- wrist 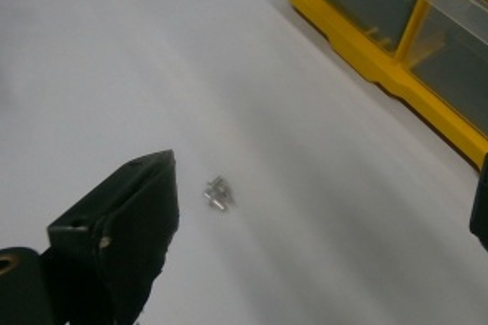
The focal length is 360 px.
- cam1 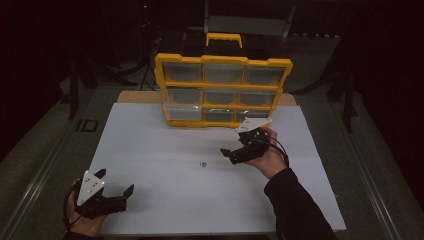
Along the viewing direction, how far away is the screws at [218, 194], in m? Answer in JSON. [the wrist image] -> {"estimate_m": 0.250}
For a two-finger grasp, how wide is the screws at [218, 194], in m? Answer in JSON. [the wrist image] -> {"estimate_m": 0.018}
